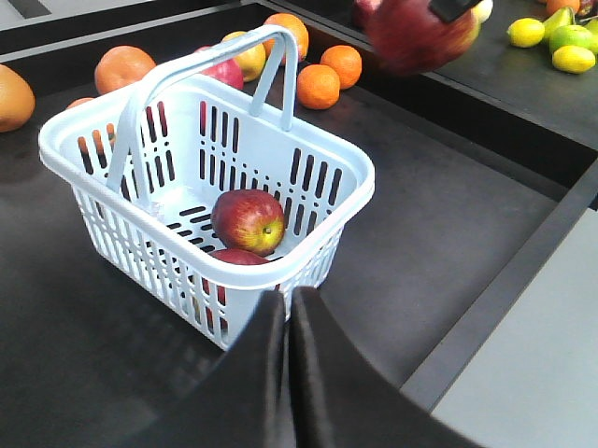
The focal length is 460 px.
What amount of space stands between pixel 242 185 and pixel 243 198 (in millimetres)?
64

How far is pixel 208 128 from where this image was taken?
1.745 feet

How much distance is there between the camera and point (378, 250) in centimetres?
55.8

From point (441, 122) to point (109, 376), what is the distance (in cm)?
62.5

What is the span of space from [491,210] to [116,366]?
0.495m

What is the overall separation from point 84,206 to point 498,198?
0.525 meters

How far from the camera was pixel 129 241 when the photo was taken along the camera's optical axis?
41.2cm

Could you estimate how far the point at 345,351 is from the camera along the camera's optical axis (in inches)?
3.40

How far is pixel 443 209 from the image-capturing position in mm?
621

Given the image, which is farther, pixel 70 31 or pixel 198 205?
pixel 70 31

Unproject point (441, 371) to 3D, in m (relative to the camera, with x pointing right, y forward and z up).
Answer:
(0.121, 0.363, -0.127)

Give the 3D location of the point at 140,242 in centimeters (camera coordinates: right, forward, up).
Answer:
(-12.3, 39.5, -3.0)

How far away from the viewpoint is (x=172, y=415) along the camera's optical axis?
0.066m

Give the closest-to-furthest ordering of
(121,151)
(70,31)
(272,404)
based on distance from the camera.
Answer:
(272,404), (121,151), (70,31)

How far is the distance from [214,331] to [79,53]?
1.821 feet

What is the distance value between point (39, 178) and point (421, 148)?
0.547 metres

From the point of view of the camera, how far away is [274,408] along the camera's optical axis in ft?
0.227

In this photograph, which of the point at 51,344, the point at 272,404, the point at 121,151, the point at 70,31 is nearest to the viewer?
the point at 272,404

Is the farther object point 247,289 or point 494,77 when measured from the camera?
point 494,77

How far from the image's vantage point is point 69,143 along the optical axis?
1.415 feet

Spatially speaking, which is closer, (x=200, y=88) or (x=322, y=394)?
(x=322, y=394)

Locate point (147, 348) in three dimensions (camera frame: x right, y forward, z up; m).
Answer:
(-0.130, 0.439, -0.133)

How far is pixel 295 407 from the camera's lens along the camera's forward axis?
9.6 centimetres
